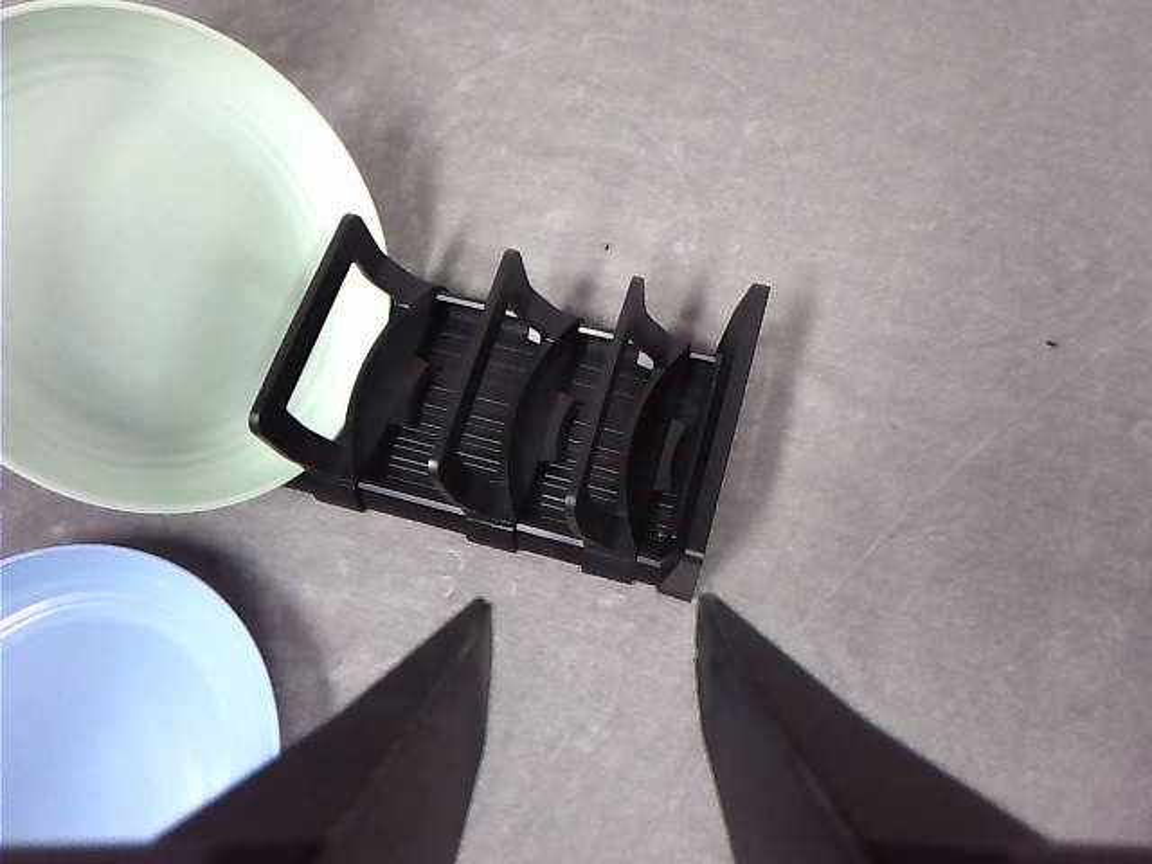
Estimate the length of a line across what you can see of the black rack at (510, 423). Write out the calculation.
Physical span ≈ 18.3 cm
Edges: (289, 330), (730, 443)
Span in the image = √((730 - 289)² + (443 - 330)²) = 455 px
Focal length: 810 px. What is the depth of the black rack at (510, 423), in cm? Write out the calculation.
Depth = focal length · physical span / span in the image = 810 · 18.3 / 455 = 32.6 cm
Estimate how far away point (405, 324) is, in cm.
39.2
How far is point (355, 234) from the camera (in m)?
0.36
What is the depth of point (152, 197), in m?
0.35
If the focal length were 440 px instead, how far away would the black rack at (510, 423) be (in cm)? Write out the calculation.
Depth = focal length · physical span / span in the image = 440 · 18.3 / 455 = 17.7 cm
